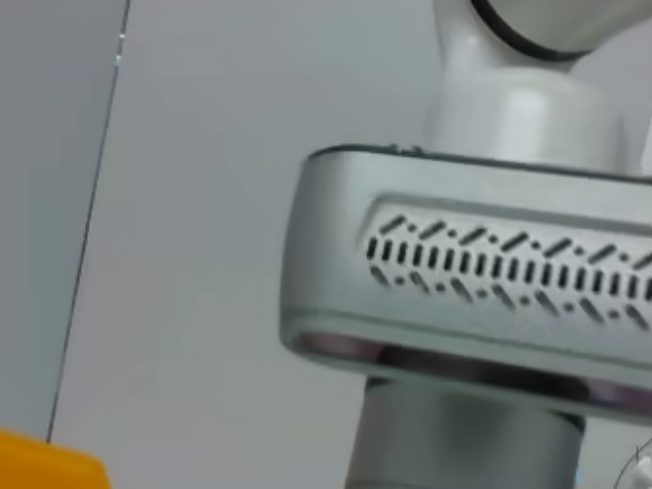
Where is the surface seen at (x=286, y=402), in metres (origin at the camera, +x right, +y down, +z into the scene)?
(-0.030, 0.123, 0.912)

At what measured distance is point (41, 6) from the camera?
0.82 metres

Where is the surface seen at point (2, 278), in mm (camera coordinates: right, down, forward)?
(-233, 24, 837)

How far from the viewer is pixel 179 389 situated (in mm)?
930

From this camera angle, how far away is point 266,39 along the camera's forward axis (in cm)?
91.9

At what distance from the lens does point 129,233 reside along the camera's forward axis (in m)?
0.94

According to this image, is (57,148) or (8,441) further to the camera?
(57,148)

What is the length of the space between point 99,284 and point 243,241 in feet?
0.41

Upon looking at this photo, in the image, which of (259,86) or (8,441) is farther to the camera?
(259,86)

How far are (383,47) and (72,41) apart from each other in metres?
0.23

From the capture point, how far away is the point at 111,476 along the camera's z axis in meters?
0.94

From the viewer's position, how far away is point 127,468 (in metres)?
0.94

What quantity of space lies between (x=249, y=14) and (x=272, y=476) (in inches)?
14.07

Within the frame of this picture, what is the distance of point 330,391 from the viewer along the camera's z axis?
0.91 metres

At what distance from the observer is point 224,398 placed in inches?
36.32

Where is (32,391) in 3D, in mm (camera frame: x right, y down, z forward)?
(-233, 116, 918)

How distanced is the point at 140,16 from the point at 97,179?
0.433 feet

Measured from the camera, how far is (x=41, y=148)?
85.7cm

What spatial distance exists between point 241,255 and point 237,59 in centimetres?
15.1

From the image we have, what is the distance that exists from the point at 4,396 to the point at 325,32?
36.8 centimetres
